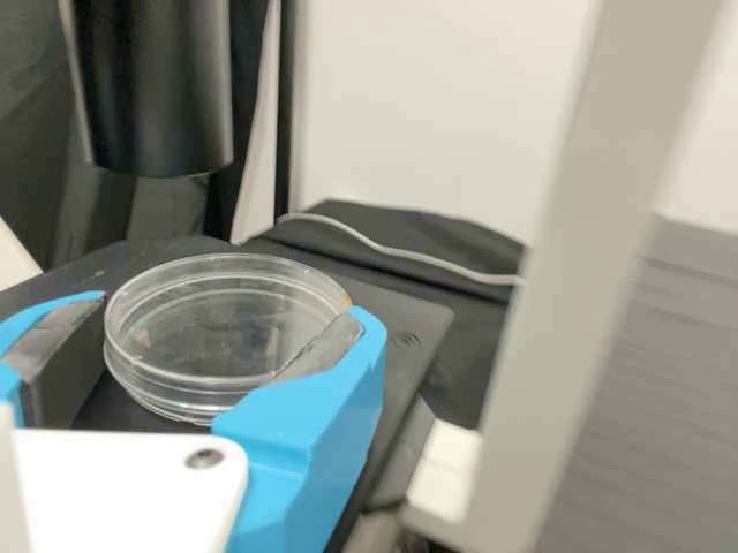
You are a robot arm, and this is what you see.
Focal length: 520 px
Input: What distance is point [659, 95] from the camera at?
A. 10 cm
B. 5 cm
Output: A
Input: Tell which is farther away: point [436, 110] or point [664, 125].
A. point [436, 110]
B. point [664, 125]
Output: A
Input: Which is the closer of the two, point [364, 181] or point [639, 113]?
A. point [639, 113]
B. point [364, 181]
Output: A
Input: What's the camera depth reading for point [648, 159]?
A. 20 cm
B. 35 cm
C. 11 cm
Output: C
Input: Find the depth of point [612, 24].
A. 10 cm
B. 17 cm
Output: A
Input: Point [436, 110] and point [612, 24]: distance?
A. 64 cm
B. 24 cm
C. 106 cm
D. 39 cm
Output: A
